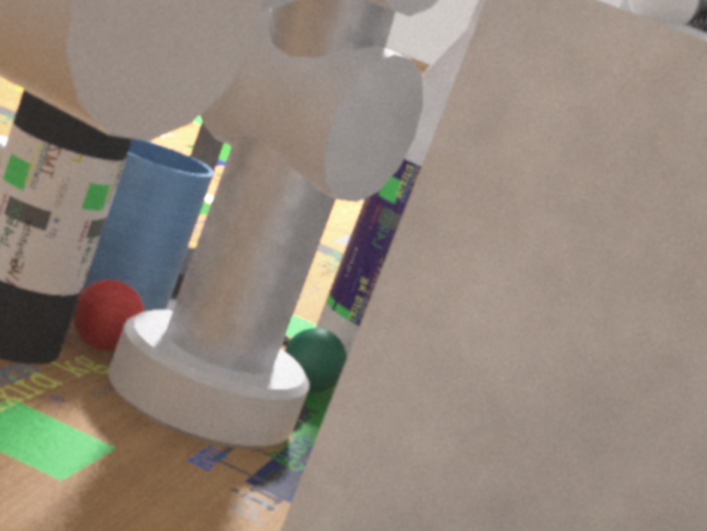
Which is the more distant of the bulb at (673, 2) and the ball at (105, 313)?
ball
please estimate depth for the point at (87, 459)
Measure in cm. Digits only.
60.1
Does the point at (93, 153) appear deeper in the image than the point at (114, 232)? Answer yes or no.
no
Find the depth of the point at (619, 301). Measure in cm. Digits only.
52.5
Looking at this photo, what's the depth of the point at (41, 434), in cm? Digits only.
60.9
